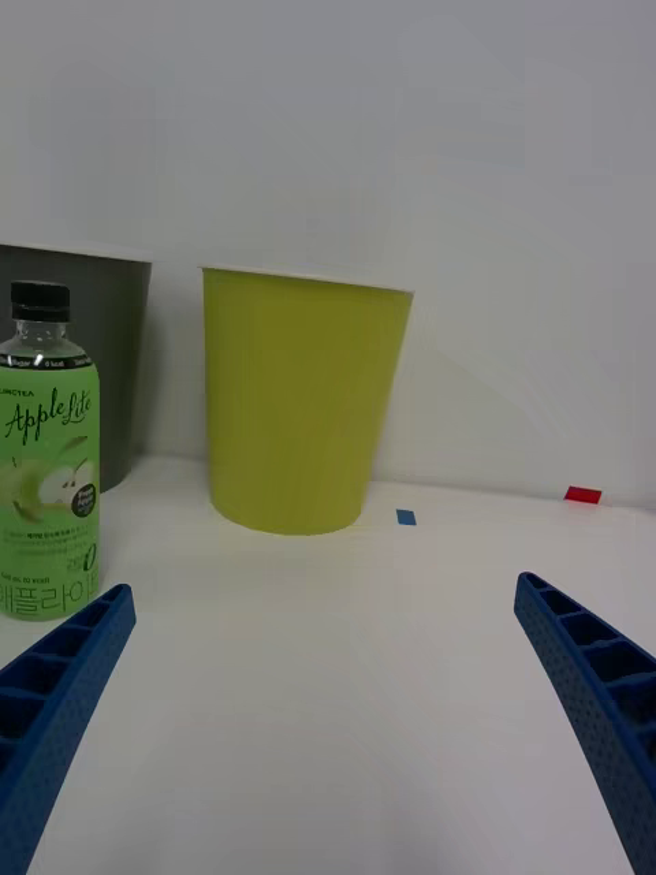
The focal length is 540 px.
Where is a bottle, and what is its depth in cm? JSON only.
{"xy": [48, 397], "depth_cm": 29.7}
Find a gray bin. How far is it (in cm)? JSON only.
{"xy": [108, 308], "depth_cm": 46.7}
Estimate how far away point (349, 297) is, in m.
0.421
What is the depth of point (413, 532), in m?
0.532
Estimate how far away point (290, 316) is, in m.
0.422
